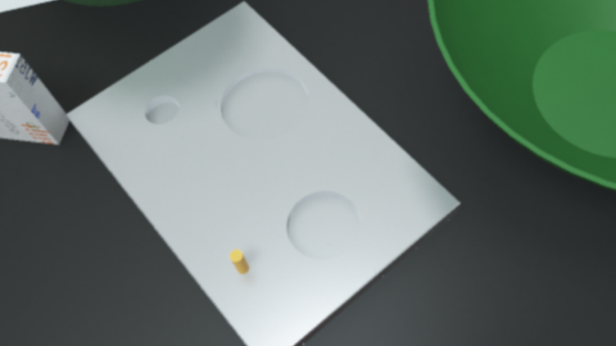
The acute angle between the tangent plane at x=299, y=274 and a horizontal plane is 0 degrees.
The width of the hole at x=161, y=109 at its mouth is 15mm.
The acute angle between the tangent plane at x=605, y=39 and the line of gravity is 90 degrees.
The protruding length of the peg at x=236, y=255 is 14mm.
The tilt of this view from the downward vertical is 29 degrees.
